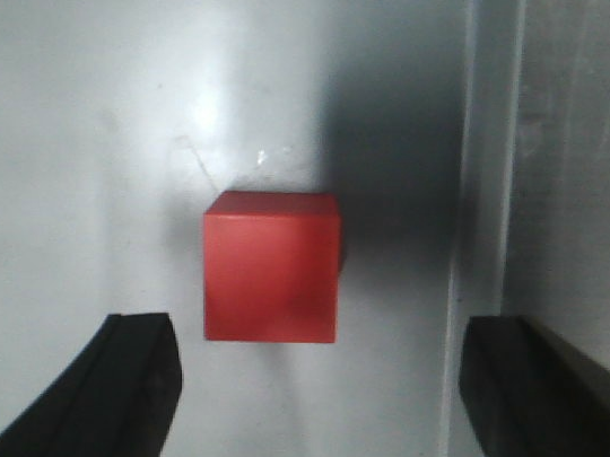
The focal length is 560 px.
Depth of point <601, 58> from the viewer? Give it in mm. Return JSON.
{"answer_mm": 169}

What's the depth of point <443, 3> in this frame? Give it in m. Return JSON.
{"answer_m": 0.161}

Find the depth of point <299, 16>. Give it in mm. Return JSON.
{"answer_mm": 164}

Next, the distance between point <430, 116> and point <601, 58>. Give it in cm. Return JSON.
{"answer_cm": 5.5}

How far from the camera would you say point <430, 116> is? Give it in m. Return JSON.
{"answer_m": 0.170}

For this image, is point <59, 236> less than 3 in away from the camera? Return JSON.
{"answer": false}

